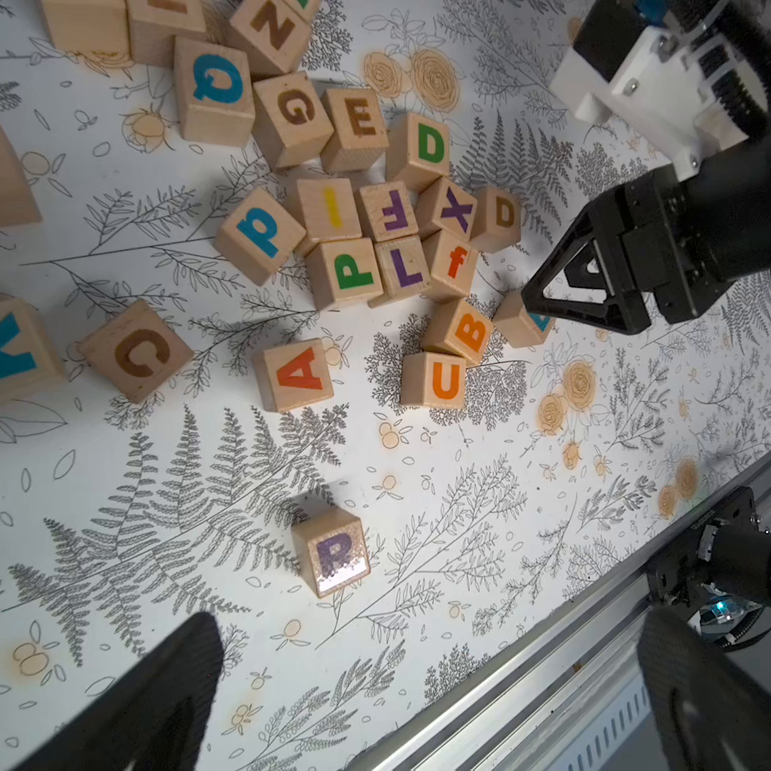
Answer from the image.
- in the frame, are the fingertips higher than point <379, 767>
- Yes.
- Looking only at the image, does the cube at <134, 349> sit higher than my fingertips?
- Yes.
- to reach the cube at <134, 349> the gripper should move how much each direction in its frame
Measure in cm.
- Left by 11.9 cm, up by 2.0 cm, forward by 10.1 cm.
